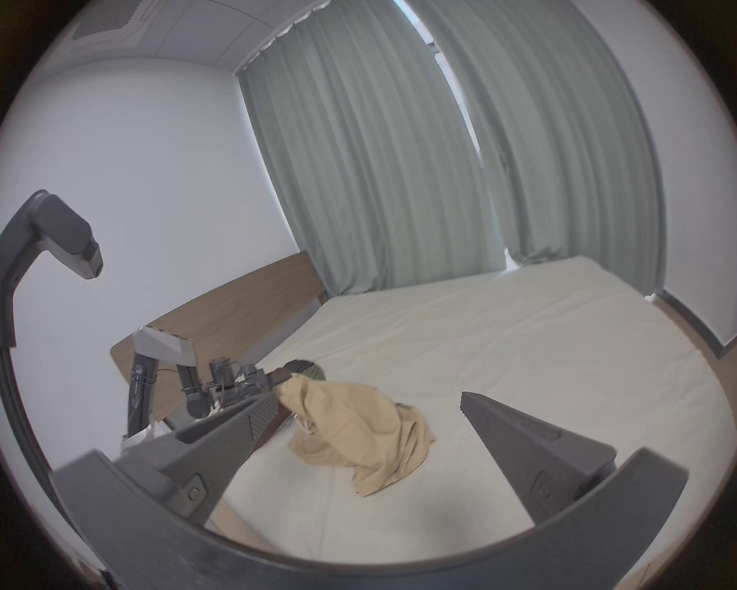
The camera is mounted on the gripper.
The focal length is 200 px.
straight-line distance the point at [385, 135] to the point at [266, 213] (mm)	1054
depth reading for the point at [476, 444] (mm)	337
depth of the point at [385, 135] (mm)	1042
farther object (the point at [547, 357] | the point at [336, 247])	point at [336, 247]
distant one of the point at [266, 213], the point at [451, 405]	point at [266, 213]
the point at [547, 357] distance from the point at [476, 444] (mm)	346
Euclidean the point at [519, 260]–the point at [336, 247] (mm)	1312
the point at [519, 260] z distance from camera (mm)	1068
